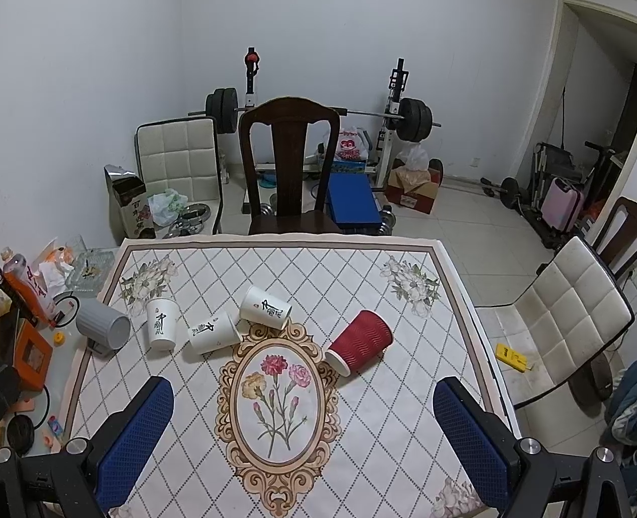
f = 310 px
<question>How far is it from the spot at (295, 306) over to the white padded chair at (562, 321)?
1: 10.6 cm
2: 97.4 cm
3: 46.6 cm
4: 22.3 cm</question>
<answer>2</answer>
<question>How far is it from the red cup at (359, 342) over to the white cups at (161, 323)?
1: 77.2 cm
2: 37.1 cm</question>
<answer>2</answer>
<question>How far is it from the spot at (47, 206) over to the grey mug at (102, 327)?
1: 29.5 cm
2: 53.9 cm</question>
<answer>2</answer>
